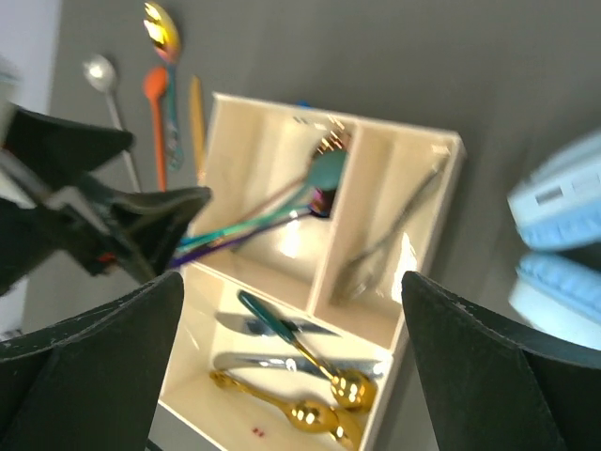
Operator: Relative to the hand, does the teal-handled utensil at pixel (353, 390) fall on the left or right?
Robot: right
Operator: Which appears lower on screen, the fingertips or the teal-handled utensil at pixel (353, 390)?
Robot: the teal-handled utensil at pixel (353, 390)
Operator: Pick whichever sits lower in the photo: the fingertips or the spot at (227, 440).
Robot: the spot at (227, 440)
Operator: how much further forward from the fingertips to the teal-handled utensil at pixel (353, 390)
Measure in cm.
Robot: about 2.8 cm
